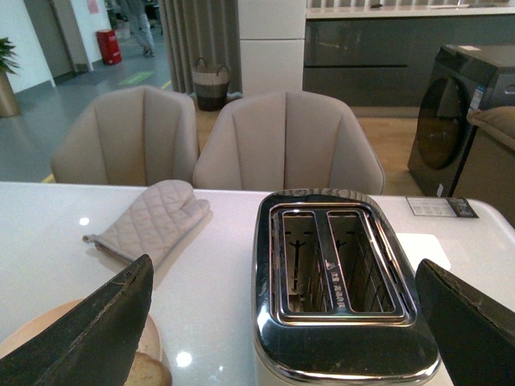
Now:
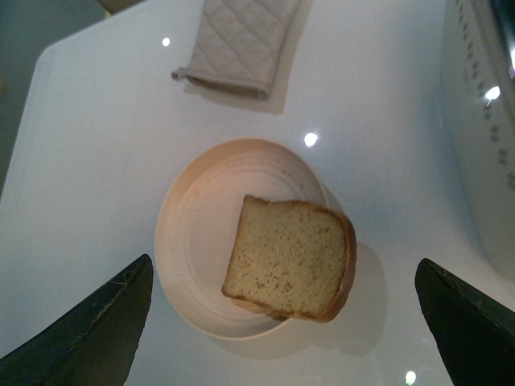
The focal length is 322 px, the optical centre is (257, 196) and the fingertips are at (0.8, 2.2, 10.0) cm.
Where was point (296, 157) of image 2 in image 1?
[151, 320]
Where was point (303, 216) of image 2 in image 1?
[137, 365]
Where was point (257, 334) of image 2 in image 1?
out of view
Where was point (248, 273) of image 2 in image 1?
out of view
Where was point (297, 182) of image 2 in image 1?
[144, 342]
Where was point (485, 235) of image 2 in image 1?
out of view
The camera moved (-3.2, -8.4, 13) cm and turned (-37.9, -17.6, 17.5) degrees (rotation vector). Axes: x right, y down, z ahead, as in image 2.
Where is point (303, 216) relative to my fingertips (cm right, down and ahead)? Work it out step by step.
In image 1: (137, 365)
Lens distortion: small
Without the rotation = (137, 365) rotated by (37.9, 17.6, -17.5) degrees = (267, 147)
Disparity in y = 147 - 216 = -69 px
Pixels from centre = 147 - 196 = -49 px
Depth = (focal length * move down - pixels from centre * move ahead) / disparity = (322 * (-8.4) - (-49) * 13) / (-69) = (-2704.8 - (-637)) / (-69) = -2067.8 / (-69) = 30.0 cm
Right of the camera = (x - centre x) * depth / focal length = (303 - 257) * 30.0 / 322 = 4.3 cm
Down from the camera = (y - centre y) * depth / focal length = (216 - 196) * 30.0 / 322 = 1.9 cm
Offset = (right, down, depth) - fingertips = (4.3, 1.9, 30.0) - (0.8, 2.2, 10.0) = (3.5, -0.3, 20.0) cm
Between the fingers? no
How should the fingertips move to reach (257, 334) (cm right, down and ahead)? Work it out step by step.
In image 1: out of view, so can't triangulate
Depth by eye ≈ 31.5 cm
Right of the camera = (x - centre x) * depth / focal length = (257 - 257) * 31.5 / 322 = 0.0 cm
Down from the camera = (y - centre y) * depth / focal length = (334 - 196) * 31.5 / 322 = 13.5 cm
Offset = (right, down, depth) - fingertips = (0.0, 13.5, 31.5) - (0.8, 2.2, 10.0) = (-0.8, 11.3, 21.5) cm
Between the fingers? no
